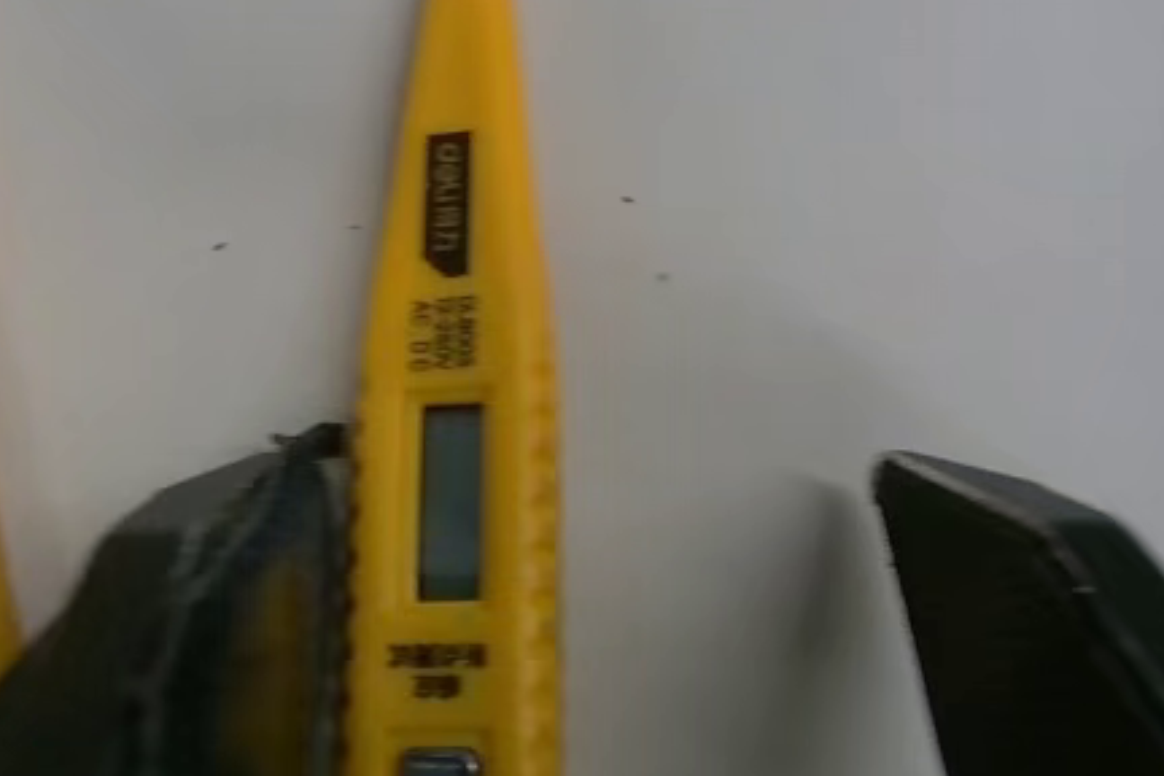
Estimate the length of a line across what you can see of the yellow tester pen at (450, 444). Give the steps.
Real size ≈ 1.8 cm
Endpoints: (357, 444), (559, 444)
Size in pixels = 559 - 357 = 202 px
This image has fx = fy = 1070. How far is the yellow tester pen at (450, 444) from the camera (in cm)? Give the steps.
Depth = focal length × real size / size in pixels = 1070 × 1.8 / 202 = 9.5 cm
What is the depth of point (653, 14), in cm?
11.2
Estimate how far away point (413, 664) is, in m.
0.09
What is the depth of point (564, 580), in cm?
9.9
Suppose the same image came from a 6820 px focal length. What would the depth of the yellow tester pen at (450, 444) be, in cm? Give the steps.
Depth = focal length × real size / size in pixels = 6820 × 1.8 / 202 = 60.8 cm
